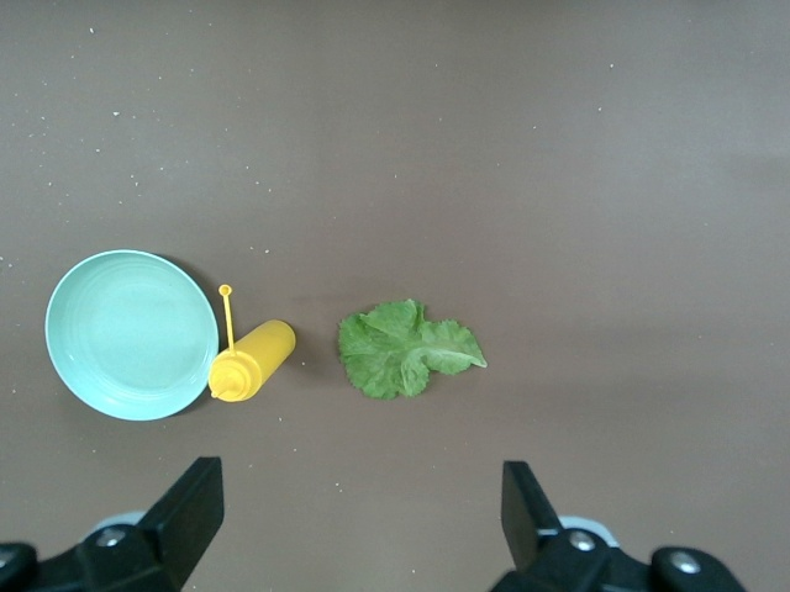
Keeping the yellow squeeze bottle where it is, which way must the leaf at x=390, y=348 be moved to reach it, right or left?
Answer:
left
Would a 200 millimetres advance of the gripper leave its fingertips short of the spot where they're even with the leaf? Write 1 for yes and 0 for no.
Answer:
1
